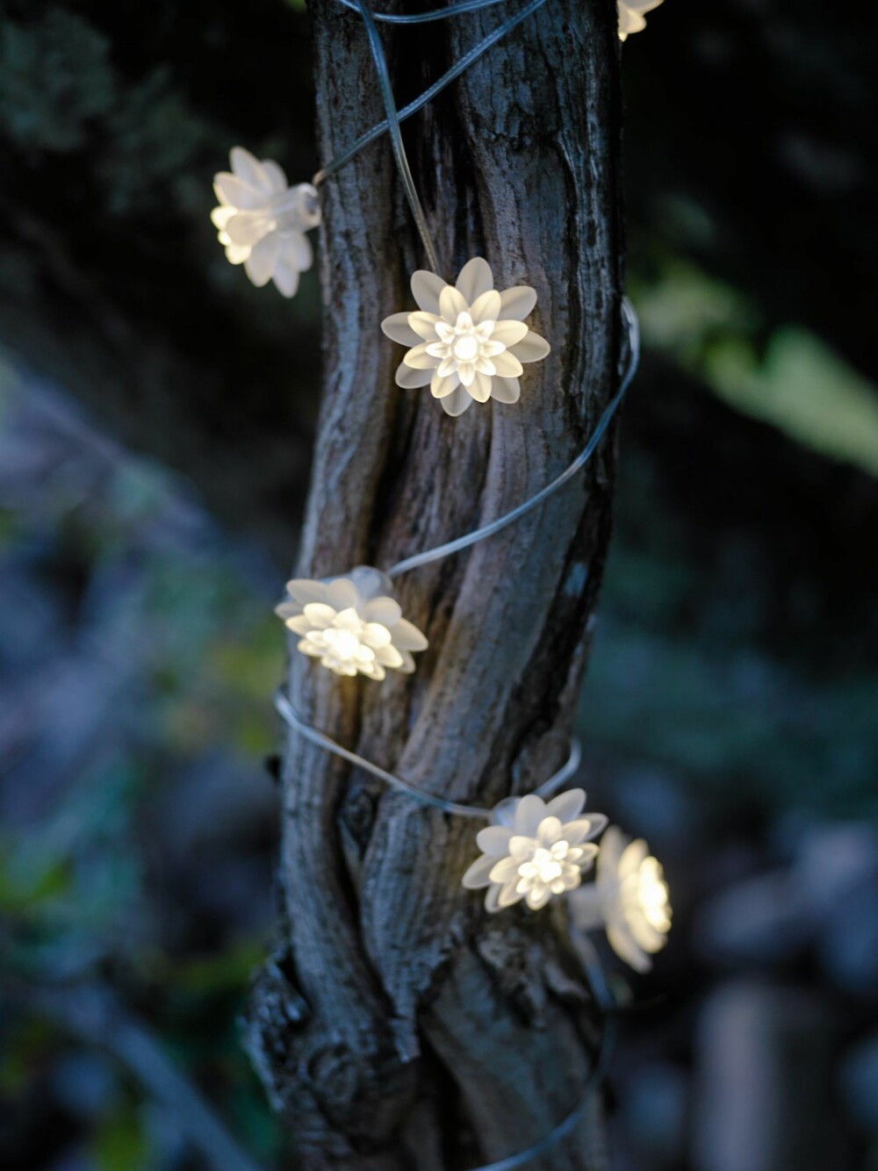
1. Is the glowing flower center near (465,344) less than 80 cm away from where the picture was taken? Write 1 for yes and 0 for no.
1
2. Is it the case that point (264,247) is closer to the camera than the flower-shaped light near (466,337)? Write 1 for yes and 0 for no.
0
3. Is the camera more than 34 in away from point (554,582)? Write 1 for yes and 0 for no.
0
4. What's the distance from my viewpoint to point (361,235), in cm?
Roughly 37.5 cm.
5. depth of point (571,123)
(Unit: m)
Roughly 0.349 m.
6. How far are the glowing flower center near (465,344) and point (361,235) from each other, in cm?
Roughly 5.6 cm.
